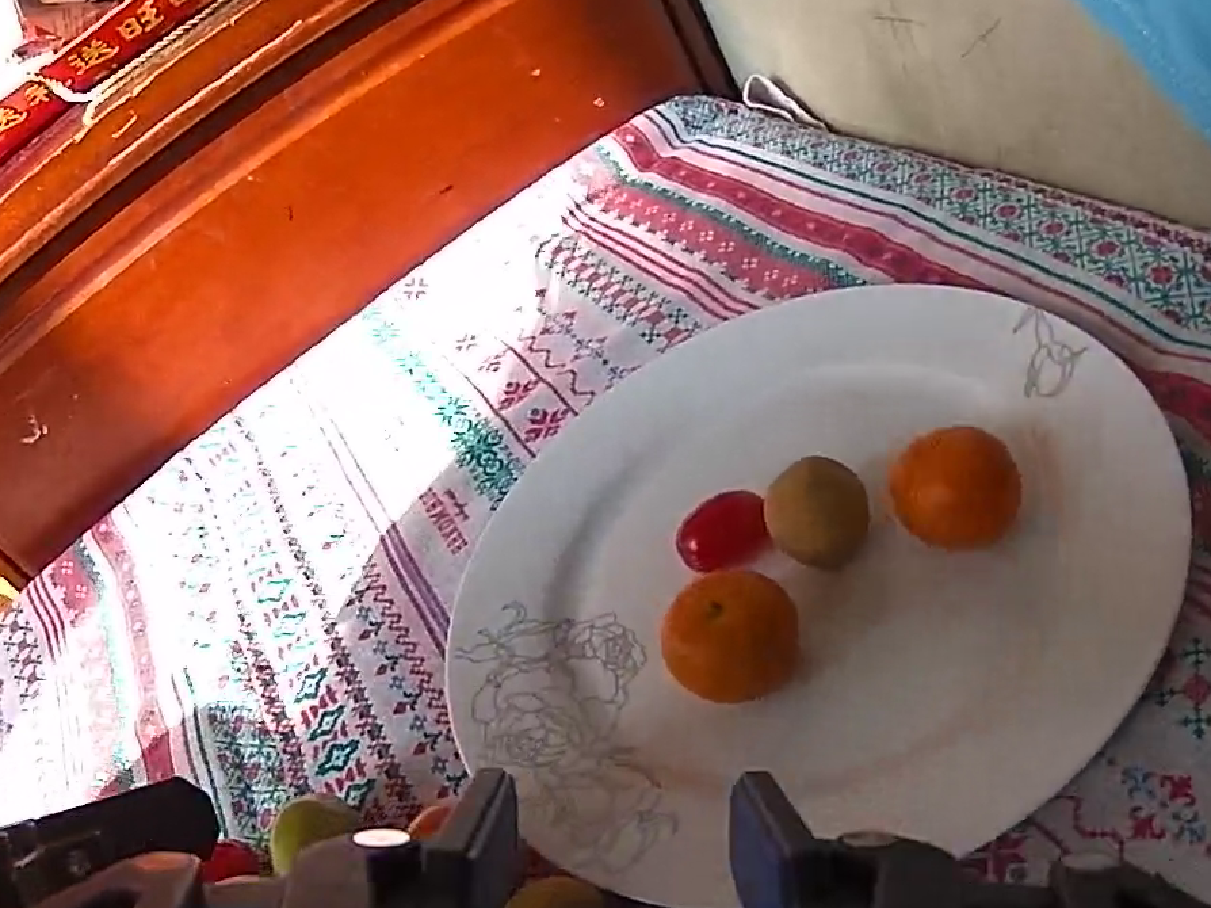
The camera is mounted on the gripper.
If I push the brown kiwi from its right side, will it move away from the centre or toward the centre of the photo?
toward the centre
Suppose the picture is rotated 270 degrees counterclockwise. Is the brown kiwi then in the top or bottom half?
bottom
